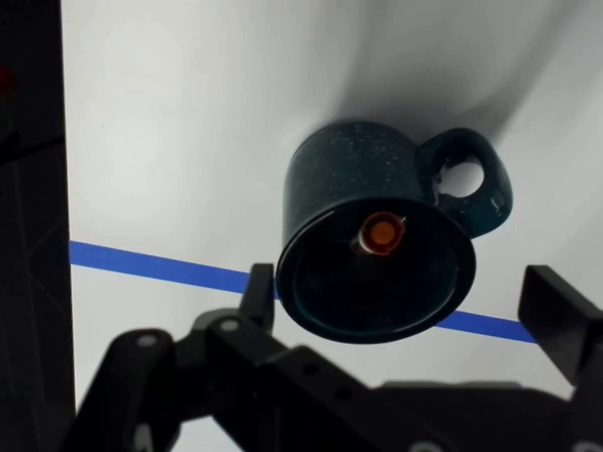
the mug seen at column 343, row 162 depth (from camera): 24 cm
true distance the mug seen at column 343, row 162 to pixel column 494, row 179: 8 cm
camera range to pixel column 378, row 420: 7 cm
